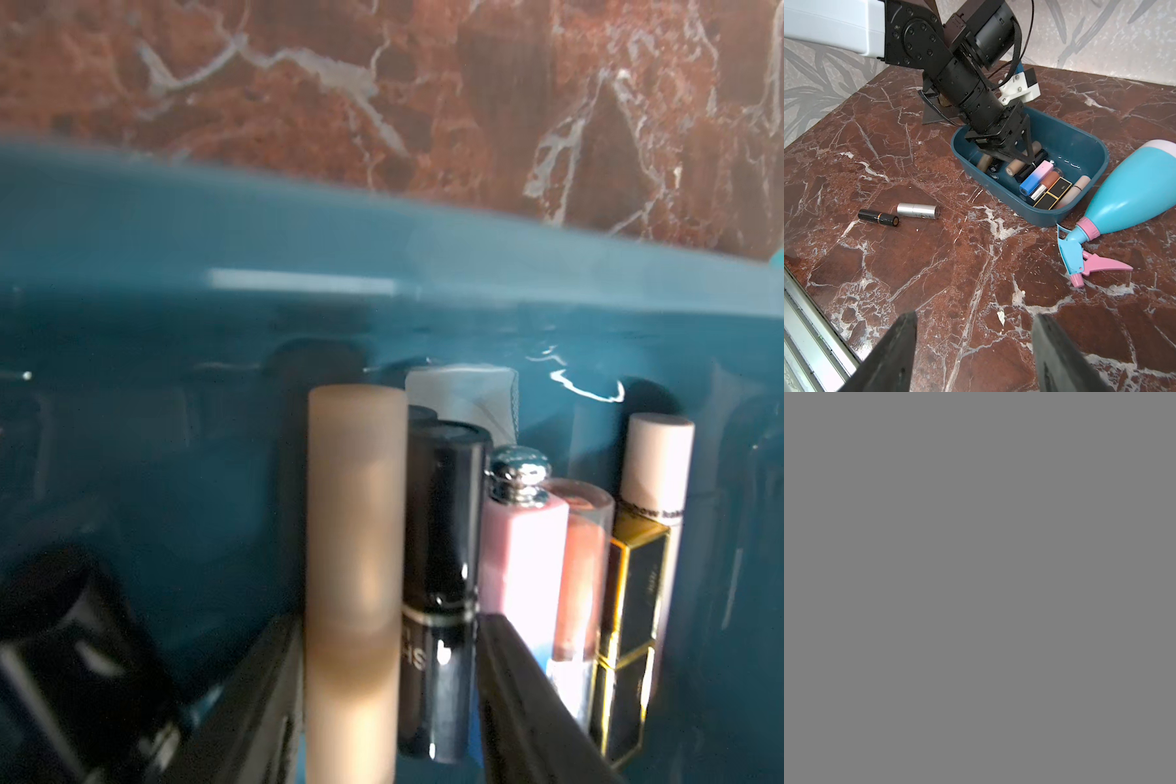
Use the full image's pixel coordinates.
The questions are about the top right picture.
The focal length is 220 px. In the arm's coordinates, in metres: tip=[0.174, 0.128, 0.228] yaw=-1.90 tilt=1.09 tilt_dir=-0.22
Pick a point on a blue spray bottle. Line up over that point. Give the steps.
Blue spray bottle: at (1141, 193)
Spot straight below the gripper: (1009, 351)
Gap right in the picture ≈ 0.186 m
Gap up in the picture ≈ 0.154 m
Picture right, in the arm's axes = (cos(yaw), sin(yaw)) = (cos(-1.90), sin(-1.90)) = (-0.323, -0.946)
Picture up, in the arm's axes = (-sin(yaw), cos(yaw)) = (0.946, -0.323)
Move = gap right · picture right + gap up · picture up = 0.186 · (-0.323, -0.946) + 0.154 · (0.946, -0.323) = (0.086, -0.226) m
Goal = tip + move = (0.174, 0.128) + (0.086, -0.226) = (0.260, -0.098) m
Distance to move = √(0.086² + (-0.226)²) = 0.242 m
Lined up already (within 0.02 m)? 0.242 ≥ 0.02, so no
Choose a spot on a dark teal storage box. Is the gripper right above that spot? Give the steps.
Dark teal storage box: at (1050, 214)
Spot straight below the gripper: (1009, 351)
Gap right in the picture ≈ 0.072 m
Gap up in the picture ≈ 0.140 m
Picture right, in the arm's axes = (cos(yaw), sin(yaw)) = (cos(-1.90), sin(-1.90)) = (-0.323, -0.946)
Picture up, in the arm's axes = (-sin(yaw), cos(yaw)) = (0.946, -0.323)
Move = gap right · picture right + gap up · picture up = 0.072 · (-0.323, -0.946) + 0.140 · (0.946, -0.323) = (0.109, -0.113) m
Goal = tip + move = (0.174, 0.128) + (0.109, -0.113) = (0.283, 0.015) m
Distance to move = √(0.109² + (-0.113)²) = 0.157 m
Lined up (within 0.02 m)? 0.157 ≥ 0.02, so no
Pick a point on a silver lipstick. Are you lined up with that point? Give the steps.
Silver lipstick: at (918, 210)
Spot straight below the gripper: (1009, 351)
Gap right in the picture ≈ -0.142 m
Gap up in the picture ≈ 0.196 m
Picture right, in the arm's axes = (cos(yaw), sin(yaw)) = (cos(-1.90), sin(-1.90)) = (-0.323, -0.946)
Picture up, in the arm's axes = (-sin(yaw), cos(yaw)) = (0.946, -0.323)
Move = gap right · picture right + gap up · picture up = -0.142 · (-0.323, -0.946) + 0.196 · (0.946, -0.323) = (0.231, 0.071) m
Goal = tip + move = (0.174, 0.128) + (0.231, 0.071) = (0.405, 0.199) m
Distance to move = √(0.231² + 0.071²) = 0.242 m
Lined up (within 0.02 m)? 0.242 ≥ 0.02, so no
